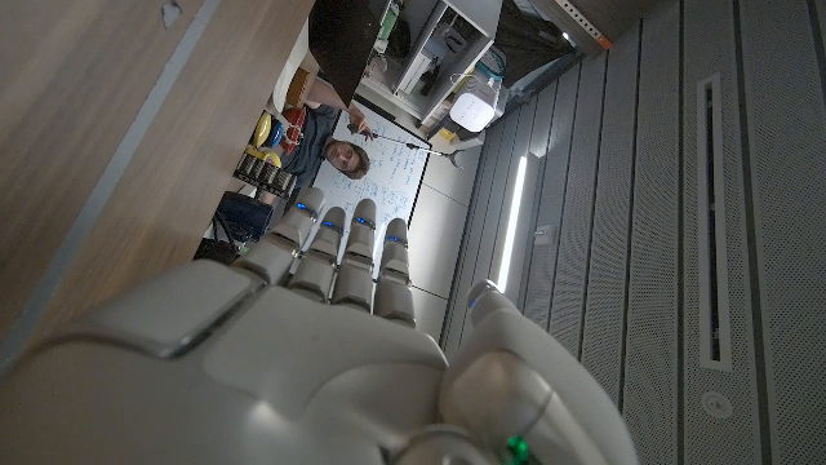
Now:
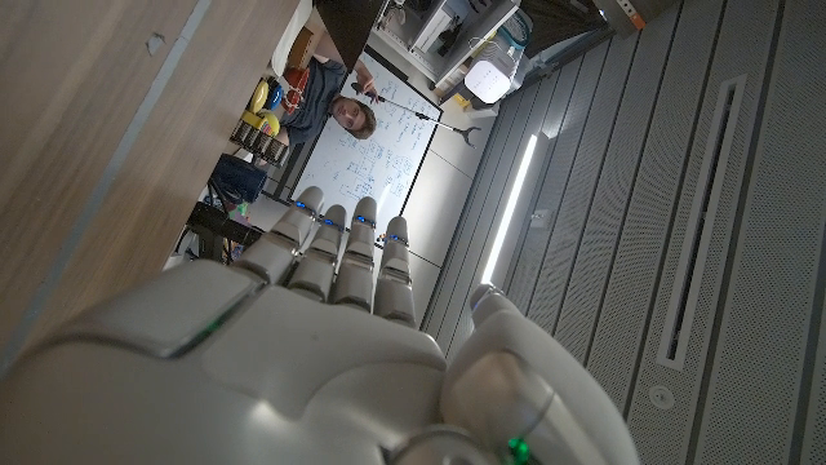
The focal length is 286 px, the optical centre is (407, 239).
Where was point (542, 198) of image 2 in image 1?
[542, 214]
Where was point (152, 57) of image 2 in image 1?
[168, 30]
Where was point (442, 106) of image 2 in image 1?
[430, 140]
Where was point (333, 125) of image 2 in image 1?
[327, 169]
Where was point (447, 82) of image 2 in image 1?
[432, 118]
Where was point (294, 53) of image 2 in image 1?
[292, 93]
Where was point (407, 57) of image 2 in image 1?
[392, 100]
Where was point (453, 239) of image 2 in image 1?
[456, 269]
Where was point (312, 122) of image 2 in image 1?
[306, 166]
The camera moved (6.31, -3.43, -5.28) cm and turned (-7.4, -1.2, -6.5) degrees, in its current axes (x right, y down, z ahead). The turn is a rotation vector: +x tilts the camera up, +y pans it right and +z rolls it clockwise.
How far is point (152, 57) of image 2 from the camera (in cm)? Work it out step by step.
In image 1: (168, 30)
Lens distortion: small, but non-square pixels can throw off triangulation
Depth ≈ 22.5 cm
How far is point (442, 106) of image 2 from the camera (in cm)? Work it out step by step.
In image 1: (430, 140)
Lens distortion: small, but non-square pixels can throw off triangulation
Depth ≈ 255.7 cm
